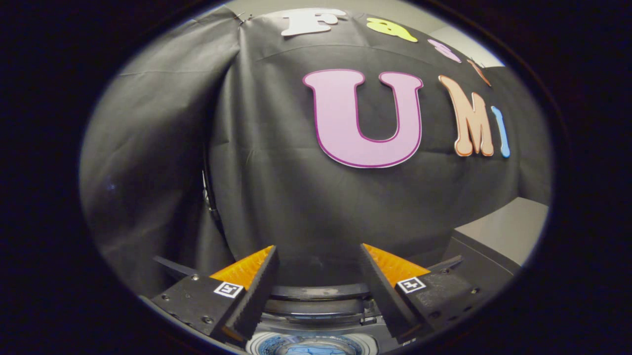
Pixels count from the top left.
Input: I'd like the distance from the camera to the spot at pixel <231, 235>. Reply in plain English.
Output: In camera coordinates, the spot at pixel <231, 235> has a depth of 13.2 inches.
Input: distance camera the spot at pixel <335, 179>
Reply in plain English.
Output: From where the picture was taken, the spot at pixel <335, 179> is about 14.6 inches away.
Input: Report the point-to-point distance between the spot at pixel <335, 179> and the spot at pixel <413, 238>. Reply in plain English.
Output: Between the spot at pixel <335, 179> and the spot at pixel <413, 238>, the distance is 12.1 inches.
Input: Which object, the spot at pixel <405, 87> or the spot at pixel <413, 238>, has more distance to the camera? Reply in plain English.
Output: In terms of distance to the camera, between the spot at pixel <405, 87> and the spot at pixel <413, 238> the larger belongs to the spot at pixel <413, 238>.
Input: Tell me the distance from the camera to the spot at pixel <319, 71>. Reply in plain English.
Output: The spot at pixel <319, 71> lies at roughly 12.4 inches from the camera.
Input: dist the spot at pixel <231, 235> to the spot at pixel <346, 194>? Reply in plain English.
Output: The spot at pixel <231, 235> and the spot at pixel <346, 194> sit about 12.0 inches from each other.
